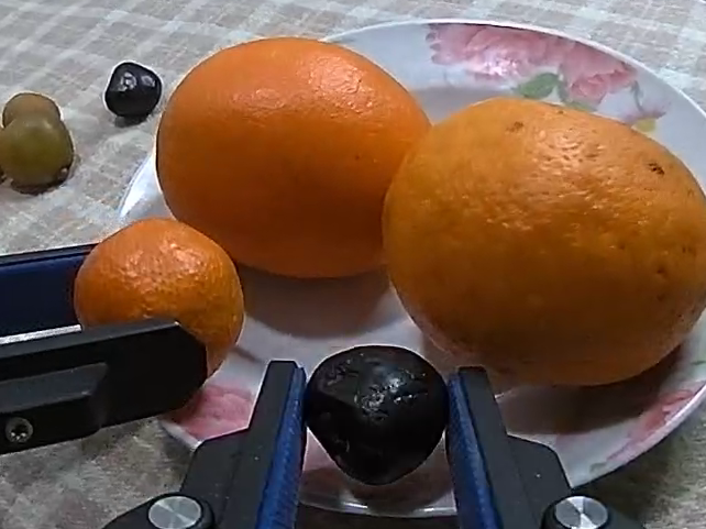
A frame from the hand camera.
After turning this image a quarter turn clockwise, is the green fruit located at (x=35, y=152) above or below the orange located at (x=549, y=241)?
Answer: above
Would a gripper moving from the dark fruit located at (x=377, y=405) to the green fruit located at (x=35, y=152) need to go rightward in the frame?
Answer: no
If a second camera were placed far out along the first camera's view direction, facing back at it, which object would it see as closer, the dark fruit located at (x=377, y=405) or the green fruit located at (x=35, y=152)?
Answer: the green fruit
